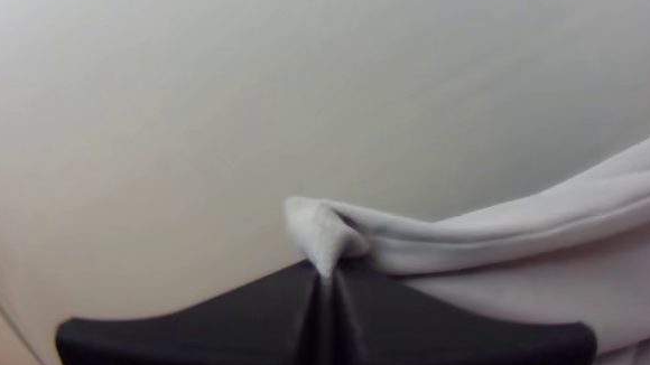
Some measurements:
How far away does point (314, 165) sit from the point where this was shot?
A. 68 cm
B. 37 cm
B
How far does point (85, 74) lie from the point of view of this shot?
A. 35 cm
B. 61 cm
A
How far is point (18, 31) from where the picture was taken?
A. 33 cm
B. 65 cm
A
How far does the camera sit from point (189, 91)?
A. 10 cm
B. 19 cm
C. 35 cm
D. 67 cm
C
